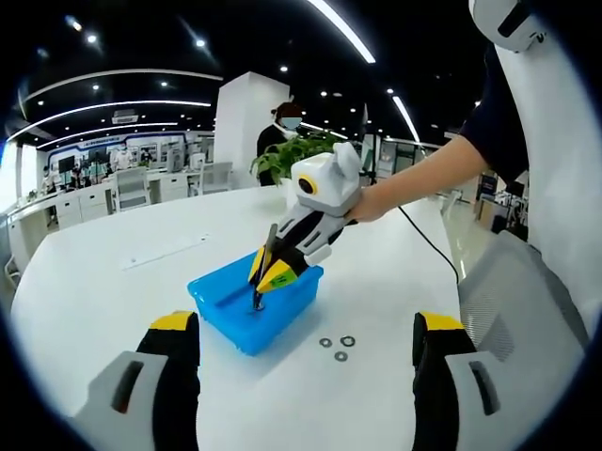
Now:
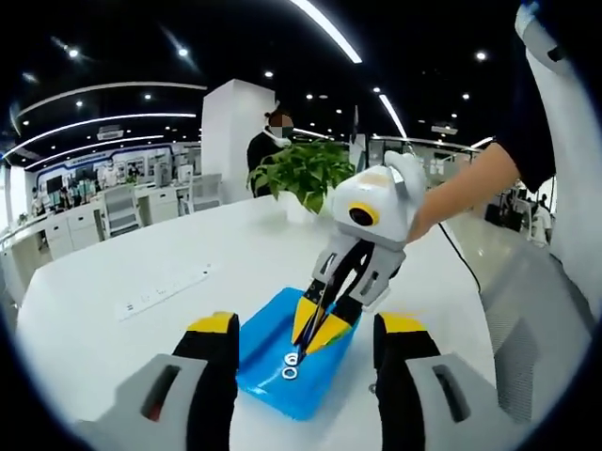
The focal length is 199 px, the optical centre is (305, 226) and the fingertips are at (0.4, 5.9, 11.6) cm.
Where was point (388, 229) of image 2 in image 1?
[325, 197]
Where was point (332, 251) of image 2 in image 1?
[292, 217]
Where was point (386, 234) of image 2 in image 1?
[324, 200]
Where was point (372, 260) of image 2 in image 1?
[318, 224]
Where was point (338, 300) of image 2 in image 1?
[288, 250]
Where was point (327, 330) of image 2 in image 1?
[274, 271]
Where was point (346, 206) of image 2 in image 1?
[296, 178]
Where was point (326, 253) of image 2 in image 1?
[287, 218]
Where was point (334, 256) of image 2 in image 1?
[292, 221]
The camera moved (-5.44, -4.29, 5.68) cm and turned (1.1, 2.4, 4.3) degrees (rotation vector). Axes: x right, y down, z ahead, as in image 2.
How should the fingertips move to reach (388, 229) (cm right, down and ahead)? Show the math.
In image 1: (325, 197)
Lens distortion: small
Without the rotation = (325, 197) rotated by (-1.1, -2.4, -4.3) degrees = (315, 200)
Disparity in x = 315 - 388 = -73 px
Pixels from centre = 315 - 305 = 10 px
Depth = (focal length * move right - pixels from centre * move ahead) / disparity = (199 * (-5.44) - 10 * 5.68) / (-73) = (-1082.56 - 56.8) / (-73) = -1139.36 / (-73) = 15.6 cm
Right of the camera ~ 6.9 cm
Down from the camera ~ 0.3 cm
From the fingertips = (right, down, depth) - fingertips = (6.9, 0.3, 15.6) - (0.4, 5.9, 11.6) = (6.5, -5.6, 4.0) cm
Between the fingers? no
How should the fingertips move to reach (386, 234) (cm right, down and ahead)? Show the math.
In image 1: (324, 200)
Lens distortion: small
Without the rotation = (324, 200) rotated by (-1.1, -2.4, -4.3) degrees = (314, 203)
Disparity in x = 314 - 386 = -72 px
Pixels from centre = 314 - 305 = 9 px
Depth = (focal length * move right - pixels from centre * move ahead) / disparity = (199 * (-5.44) - 9 * 5.68) / (-72) = (-1082.56 - 51.12) / (-72) = -1133.68 / (-72) = 15.7 cm
Right of the camera ~ 6.8 cm
Down from the camera ~ 0.7 cm
From the fingertips = (right, down, depth) - fingertips = (6.8, 0.7, 15.7) - (0.4, 5.9, 11.6) = (6.4, -5.2, 4.1) cm
Between the fingers? no
